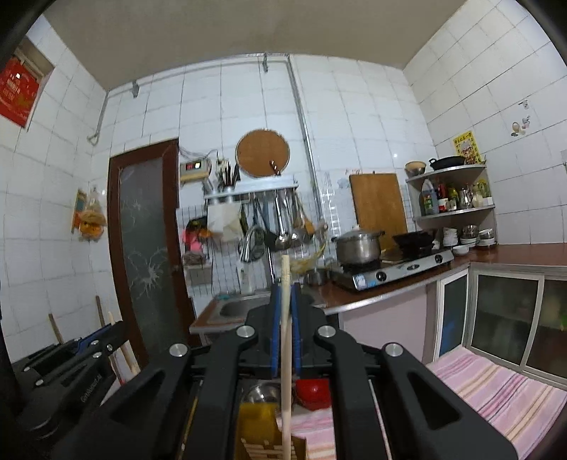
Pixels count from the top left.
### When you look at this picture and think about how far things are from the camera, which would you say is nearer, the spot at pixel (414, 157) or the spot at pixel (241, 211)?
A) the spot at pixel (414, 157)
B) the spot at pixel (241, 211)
B

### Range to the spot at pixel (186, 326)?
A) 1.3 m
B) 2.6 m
A

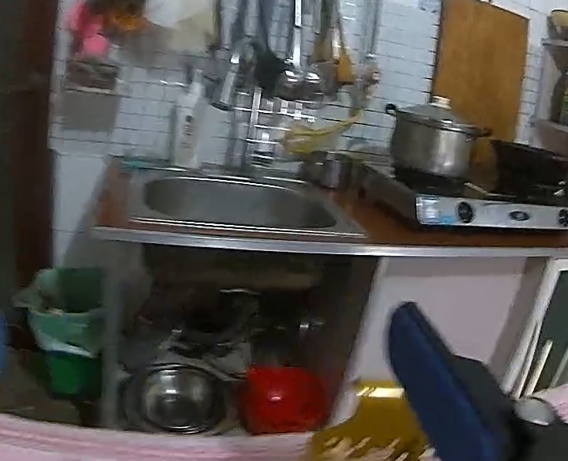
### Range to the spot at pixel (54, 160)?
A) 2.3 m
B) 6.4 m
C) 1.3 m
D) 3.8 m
C

